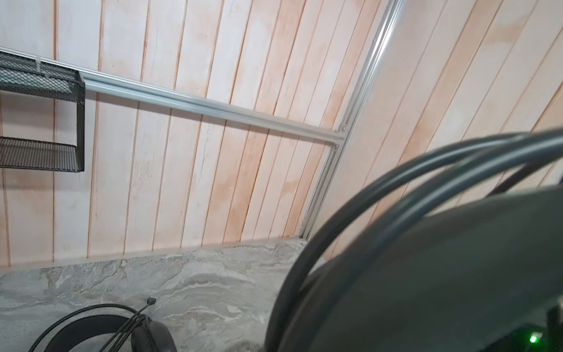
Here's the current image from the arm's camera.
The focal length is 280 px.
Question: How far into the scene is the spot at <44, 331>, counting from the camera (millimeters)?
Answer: about 411mm

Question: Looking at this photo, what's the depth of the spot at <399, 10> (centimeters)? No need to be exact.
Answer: about 86cm

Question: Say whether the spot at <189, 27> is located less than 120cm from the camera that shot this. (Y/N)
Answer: Y

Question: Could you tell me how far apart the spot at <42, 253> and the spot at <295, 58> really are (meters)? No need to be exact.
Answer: about 0.75m

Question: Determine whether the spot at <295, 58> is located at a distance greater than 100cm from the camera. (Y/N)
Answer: N

